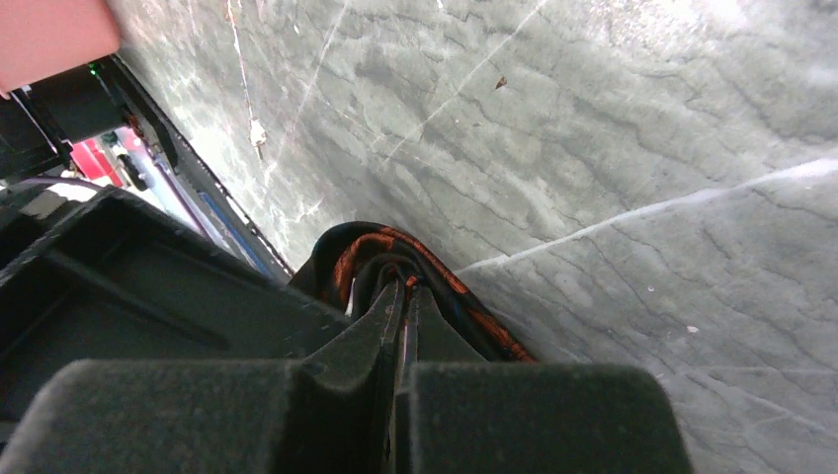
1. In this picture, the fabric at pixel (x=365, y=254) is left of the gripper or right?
Left.
